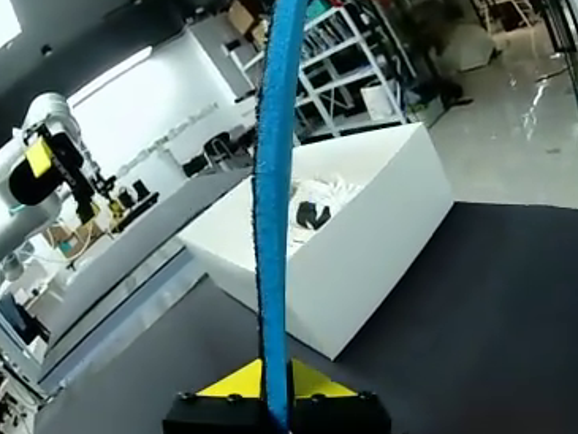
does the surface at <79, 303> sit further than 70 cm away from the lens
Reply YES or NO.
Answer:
YES
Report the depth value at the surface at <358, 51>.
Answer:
roughly 363 cm
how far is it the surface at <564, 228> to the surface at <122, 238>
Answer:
roughly 237 cm
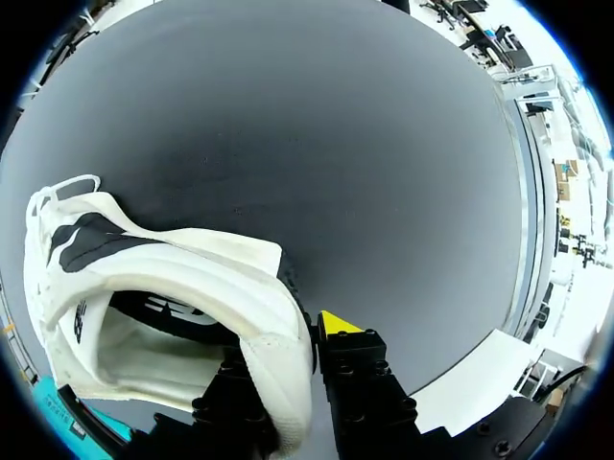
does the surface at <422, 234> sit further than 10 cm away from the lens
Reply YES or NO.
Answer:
YES
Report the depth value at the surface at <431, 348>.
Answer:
roughly 21 cm
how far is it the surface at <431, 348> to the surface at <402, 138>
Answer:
roughly 27 cm
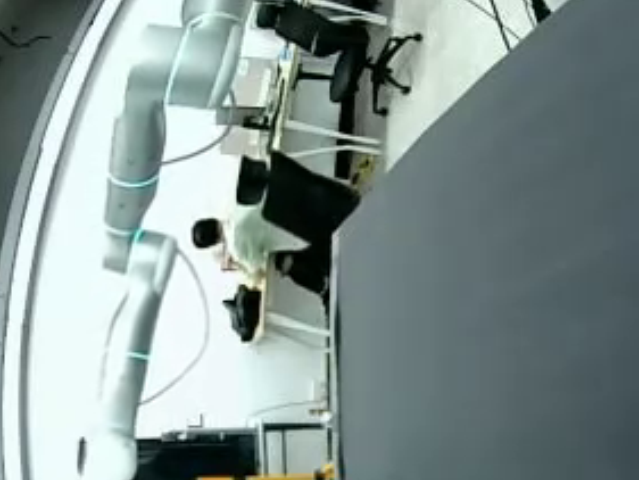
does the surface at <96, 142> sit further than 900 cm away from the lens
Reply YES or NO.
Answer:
NO
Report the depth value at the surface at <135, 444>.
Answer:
roughly 83 cm
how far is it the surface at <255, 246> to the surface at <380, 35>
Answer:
roughly 234 cm
